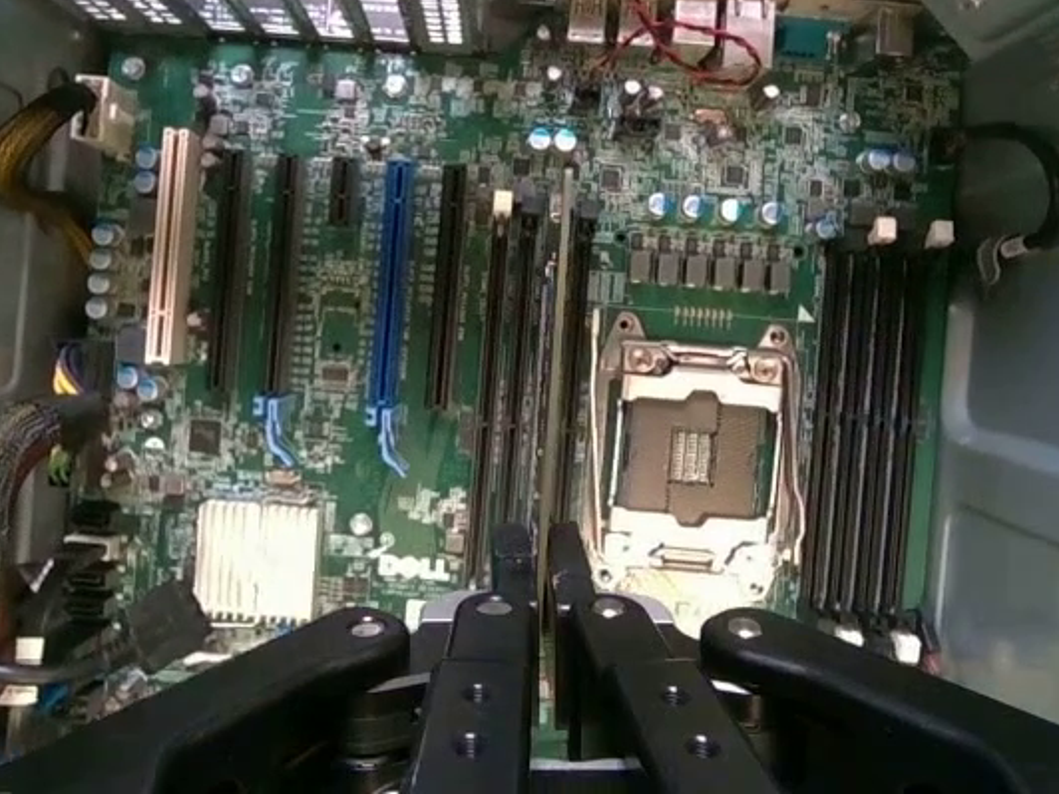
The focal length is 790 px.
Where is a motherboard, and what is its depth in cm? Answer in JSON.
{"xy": [415, 305], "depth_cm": 29.2}
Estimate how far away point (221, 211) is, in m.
0.285
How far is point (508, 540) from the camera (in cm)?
14.6
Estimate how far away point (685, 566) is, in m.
0.286
